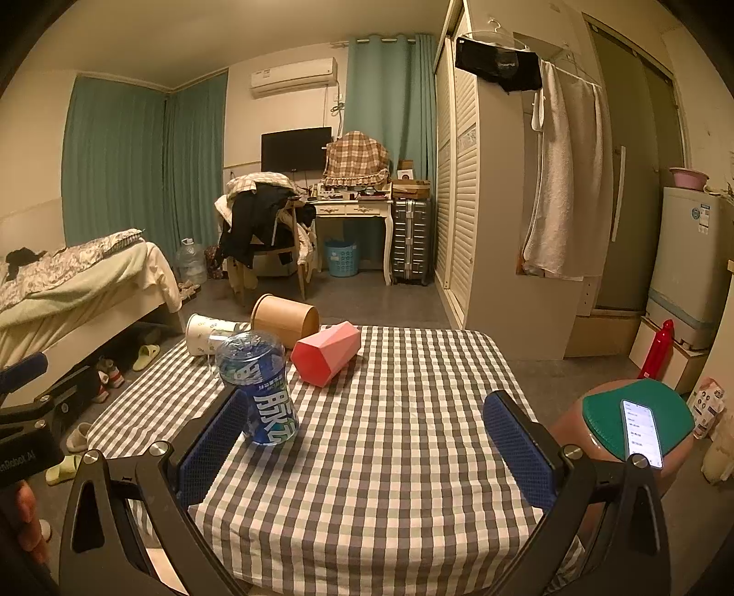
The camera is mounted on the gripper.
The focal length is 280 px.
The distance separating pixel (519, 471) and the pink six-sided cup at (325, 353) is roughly 11.4 inches.
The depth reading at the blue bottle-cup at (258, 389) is 9.2 inches.
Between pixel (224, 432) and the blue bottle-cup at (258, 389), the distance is 6.4 inches.
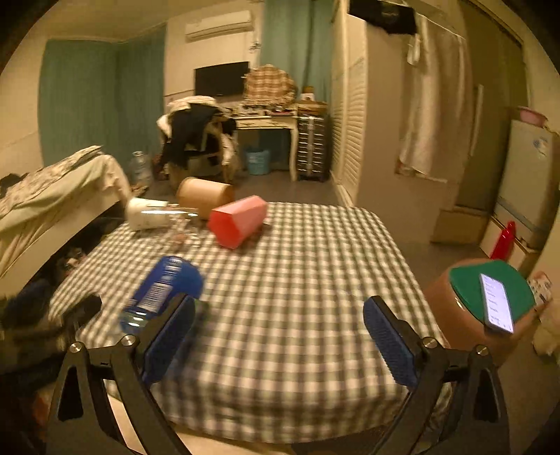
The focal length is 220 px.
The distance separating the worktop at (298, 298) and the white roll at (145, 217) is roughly 12.5 inches.
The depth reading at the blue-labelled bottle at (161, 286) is 6.8 inches.
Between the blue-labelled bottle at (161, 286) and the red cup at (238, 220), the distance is 6.4 inches.
